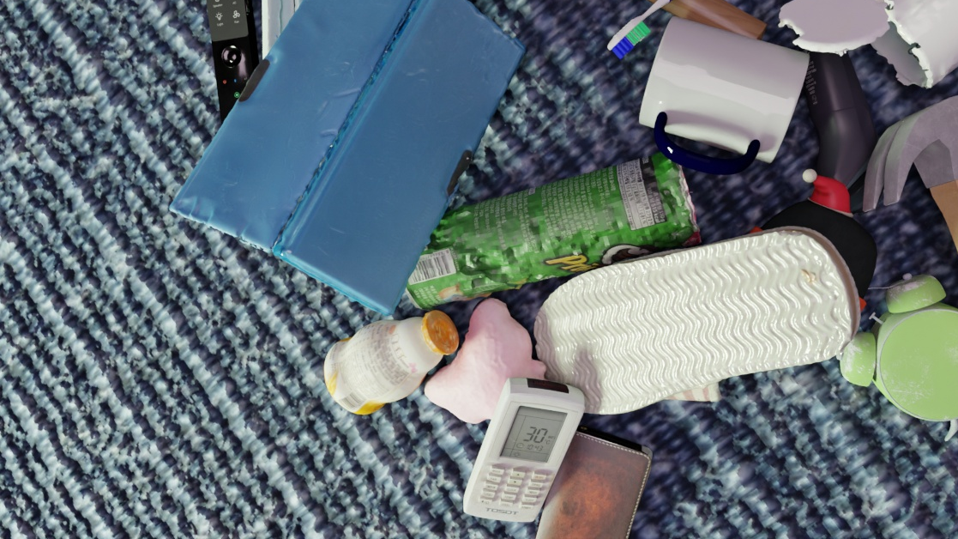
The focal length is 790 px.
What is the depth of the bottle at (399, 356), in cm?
60.7
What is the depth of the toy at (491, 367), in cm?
60.8
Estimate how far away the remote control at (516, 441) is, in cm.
59.2
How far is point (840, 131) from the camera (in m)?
0.538
